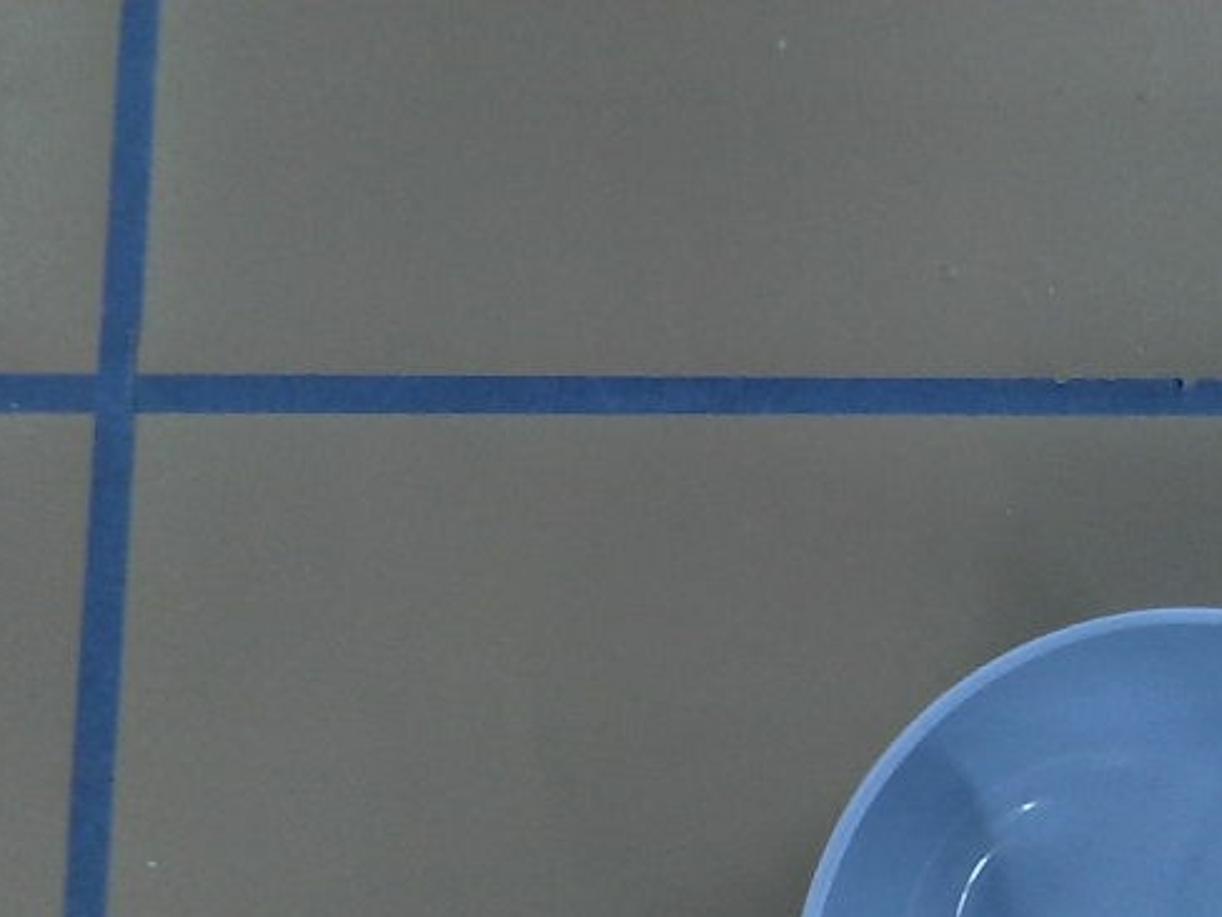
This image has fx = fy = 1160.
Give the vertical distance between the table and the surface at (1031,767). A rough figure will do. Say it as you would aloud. two centimetres
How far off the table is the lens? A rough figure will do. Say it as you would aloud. twenty-eight centimetres
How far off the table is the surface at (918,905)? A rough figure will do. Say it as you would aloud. two centimetres
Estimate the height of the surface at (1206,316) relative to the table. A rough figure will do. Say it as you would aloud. zero centimetres
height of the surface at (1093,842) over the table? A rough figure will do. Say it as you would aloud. two centimetres
